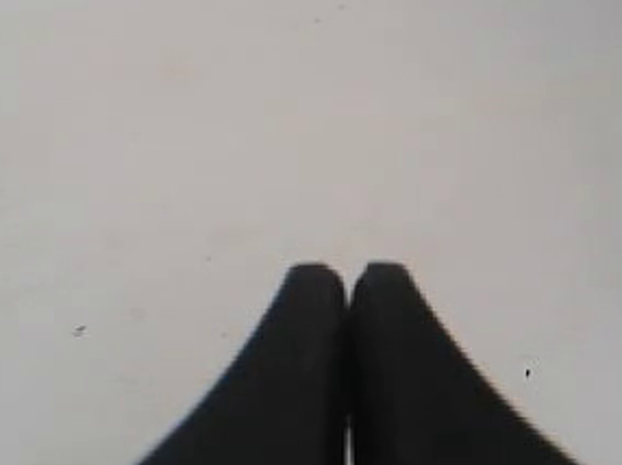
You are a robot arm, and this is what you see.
- distance camera to the spot at (35, 111): 481 mm
- spatial distance the spot at (129, 148) to the spot at (35, 111): 61 mm
- the spot at (129, 148)-the spot at (359, 322) closer to camera: the spot at (359, 322)
- larger camera distance the spot at (7, 44) or the spot at (473, 311): the spot at (7, 44)
